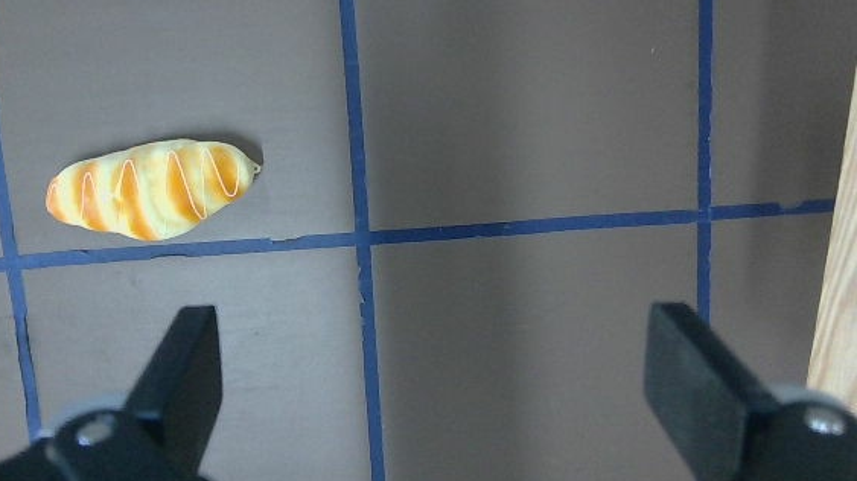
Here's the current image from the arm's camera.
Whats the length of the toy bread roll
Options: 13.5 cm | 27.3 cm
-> 13.5 cm
